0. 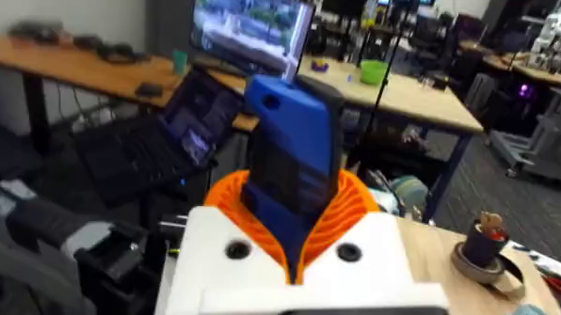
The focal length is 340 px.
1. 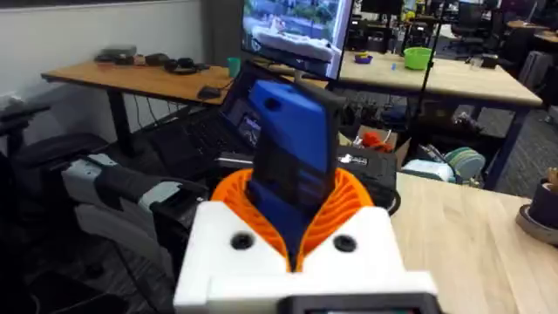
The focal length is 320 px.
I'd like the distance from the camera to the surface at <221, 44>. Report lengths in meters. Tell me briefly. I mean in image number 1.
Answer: That's 3.14 m.
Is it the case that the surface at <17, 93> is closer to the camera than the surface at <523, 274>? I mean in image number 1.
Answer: No
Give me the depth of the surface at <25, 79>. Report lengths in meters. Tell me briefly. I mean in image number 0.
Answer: 2.08 m.
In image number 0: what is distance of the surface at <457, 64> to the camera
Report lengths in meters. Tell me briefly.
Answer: It's roughly 5.13 m from the lens.
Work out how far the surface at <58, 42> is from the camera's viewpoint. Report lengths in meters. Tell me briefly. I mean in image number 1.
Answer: About 1.92 m from the camera.
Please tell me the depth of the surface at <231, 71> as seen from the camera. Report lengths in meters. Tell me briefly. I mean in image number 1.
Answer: 1.82 m, roughly.
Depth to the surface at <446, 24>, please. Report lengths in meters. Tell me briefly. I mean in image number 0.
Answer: I'd say 6.14 m.
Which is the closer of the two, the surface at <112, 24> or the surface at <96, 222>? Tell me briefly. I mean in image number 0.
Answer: The surface at <96, 222>.
